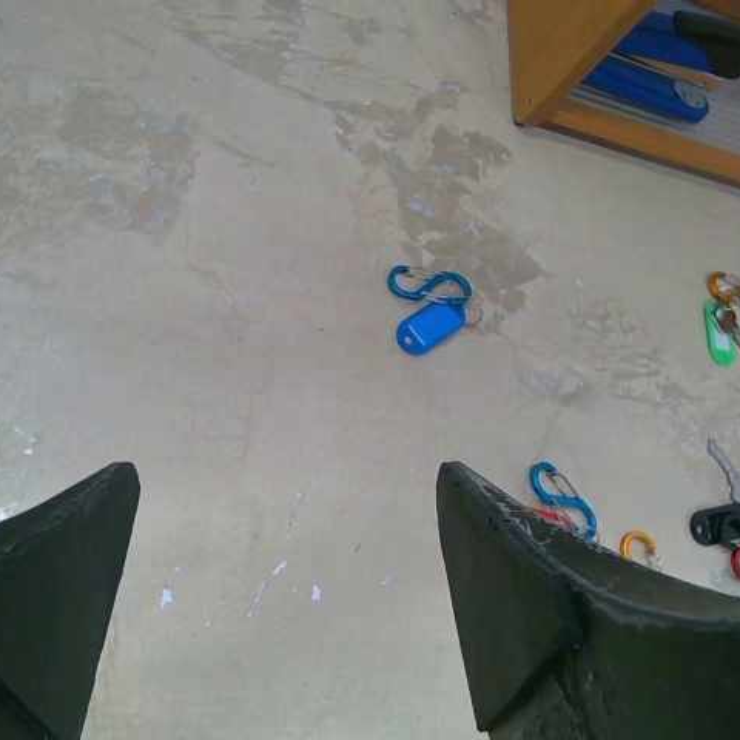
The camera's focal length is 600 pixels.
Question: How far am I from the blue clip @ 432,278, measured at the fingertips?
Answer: 239 millimetres

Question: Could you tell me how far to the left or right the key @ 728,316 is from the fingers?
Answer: right by 302 millimetres

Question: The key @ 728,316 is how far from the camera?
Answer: 423 millimetres

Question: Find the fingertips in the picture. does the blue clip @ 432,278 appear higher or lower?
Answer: higher

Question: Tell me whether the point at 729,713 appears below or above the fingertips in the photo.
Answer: below

